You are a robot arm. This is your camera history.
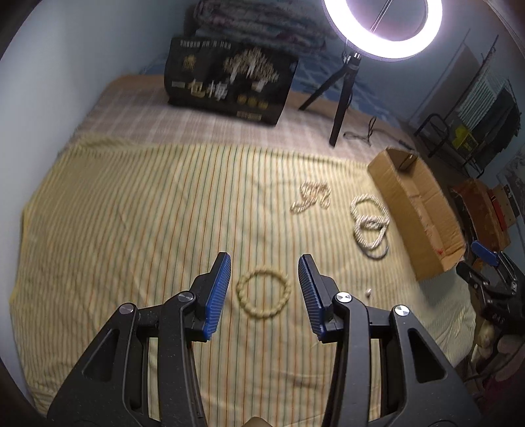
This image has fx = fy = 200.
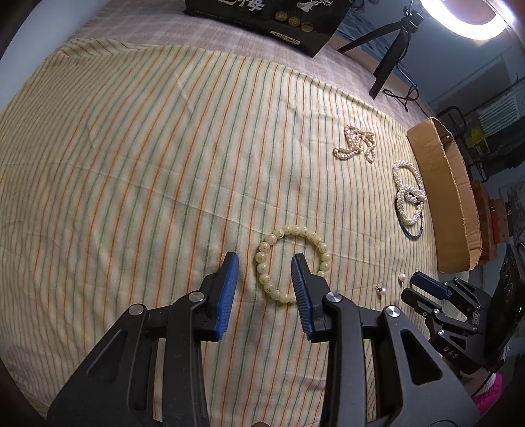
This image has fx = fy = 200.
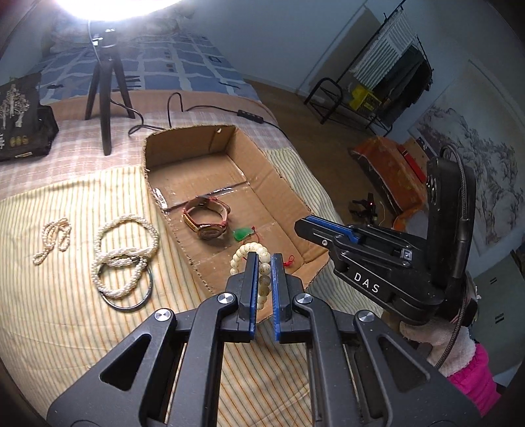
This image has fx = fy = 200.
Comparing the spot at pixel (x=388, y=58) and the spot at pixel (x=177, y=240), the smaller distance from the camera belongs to the spot at pixel (x=177, y=240).
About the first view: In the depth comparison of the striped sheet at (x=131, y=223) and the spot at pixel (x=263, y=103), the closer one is the striped sheet at (x=131, y=223).
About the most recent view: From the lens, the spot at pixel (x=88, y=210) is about 19 centimeters away.
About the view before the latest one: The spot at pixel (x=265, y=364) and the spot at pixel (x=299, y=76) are 29 centimeters apart.
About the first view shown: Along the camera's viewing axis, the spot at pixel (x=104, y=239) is 18 centimeters out.
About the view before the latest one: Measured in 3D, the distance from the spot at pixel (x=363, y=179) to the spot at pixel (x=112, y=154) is 23 centimeters.
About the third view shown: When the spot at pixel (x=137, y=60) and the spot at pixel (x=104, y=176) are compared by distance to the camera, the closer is the spot at pixel (x=104, y=176).
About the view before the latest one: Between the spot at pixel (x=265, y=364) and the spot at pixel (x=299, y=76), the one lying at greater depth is the spot at pixel (x=299, y=76).
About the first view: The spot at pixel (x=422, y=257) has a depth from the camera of 25 centimeters.
